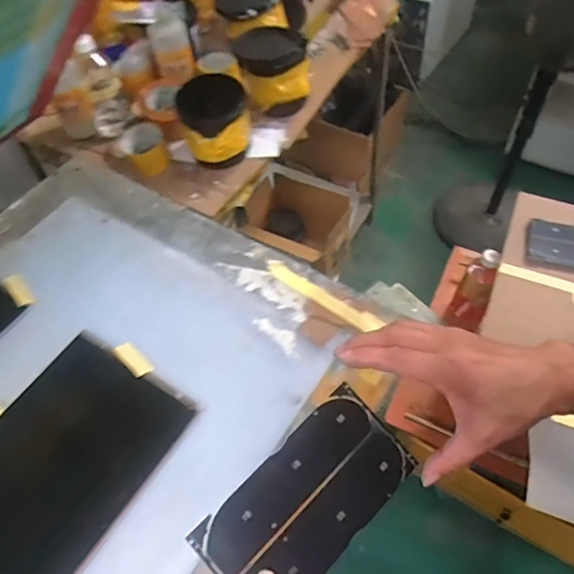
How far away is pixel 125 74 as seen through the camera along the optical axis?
1015 mm

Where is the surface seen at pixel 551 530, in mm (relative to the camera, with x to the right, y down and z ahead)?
(555, 511, 1015)

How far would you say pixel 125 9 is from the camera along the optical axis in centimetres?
100.7

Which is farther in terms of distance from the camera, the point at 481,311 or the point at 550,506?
the point at 481,311

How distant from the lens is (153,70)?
1000 millimetres

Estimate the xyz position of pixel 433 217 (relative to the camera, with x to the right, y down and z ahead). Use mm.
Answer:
(557, -263, 1842)

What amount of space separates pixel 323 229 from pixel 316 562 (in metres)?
1.211

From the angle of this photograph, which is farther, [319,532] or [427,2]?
[427,2]

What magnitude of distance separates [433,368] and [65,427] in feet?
2.920

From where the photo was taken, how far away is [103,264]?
0.752 metres

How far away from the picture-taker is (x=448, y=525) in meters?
1.226

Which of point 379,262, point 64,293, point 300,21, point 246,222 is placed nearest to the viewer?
point 64,293

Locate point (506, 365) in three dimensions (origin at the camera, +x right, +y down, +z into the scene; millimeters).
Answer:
(161, 58, 356)

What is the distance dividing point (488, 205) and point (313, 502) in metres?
1.676

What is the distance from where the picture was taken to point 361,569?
1252 millimetres

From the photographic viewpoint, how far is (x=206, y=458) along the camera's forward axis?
56.3 cm

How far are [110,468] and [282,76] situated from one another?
86.4cm

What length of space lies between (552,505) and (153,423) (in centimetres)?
77.7

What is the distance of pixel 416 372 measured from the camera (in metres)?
0.357

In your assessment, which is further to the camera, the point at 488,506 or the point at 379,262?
the point at 379,262

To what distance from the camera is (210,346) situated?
65.4cm

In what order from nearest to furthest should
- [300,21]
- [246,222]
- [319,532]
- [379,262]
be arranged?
1. [319,532]
2. [300,21]
3. [246,222]
4. [379,262]

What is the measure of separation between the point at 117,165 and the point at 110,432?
559mm
